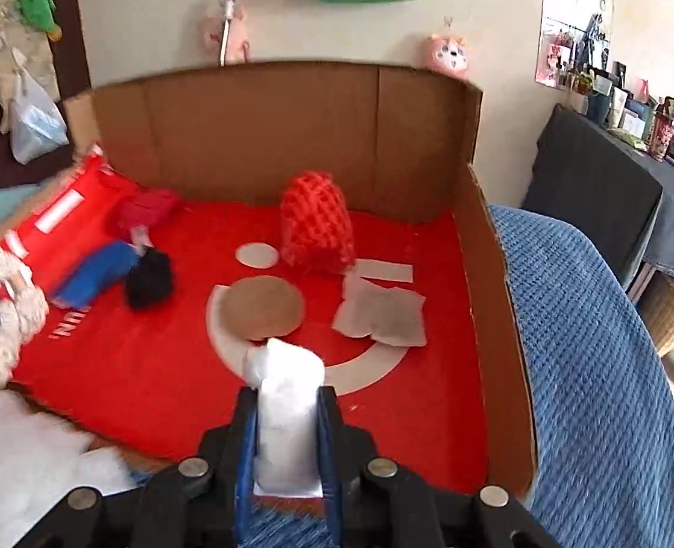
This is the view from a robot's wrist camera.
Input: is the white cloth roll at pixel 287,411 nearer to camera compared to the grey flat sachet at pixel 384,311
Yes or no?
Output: Yes
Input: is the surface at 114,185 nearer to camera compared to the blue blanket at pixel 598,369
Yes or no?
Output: No
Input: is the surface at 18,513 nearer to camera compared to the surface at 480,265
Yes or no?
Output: Yes
